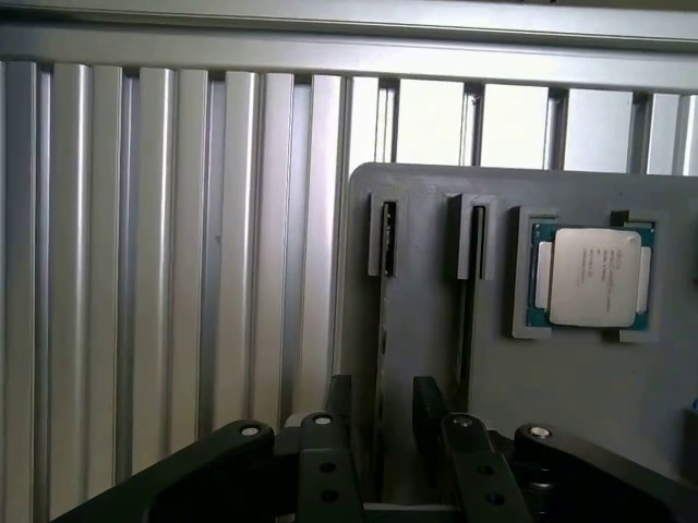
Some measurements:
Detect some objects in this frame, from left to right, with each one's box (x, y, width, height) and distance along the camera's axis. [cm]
- gray plastic tray: [340, 165, 358, 337]; 19.6 cm
- silver CPU processor: [535, 228, 116, 100]; 18.1 cm

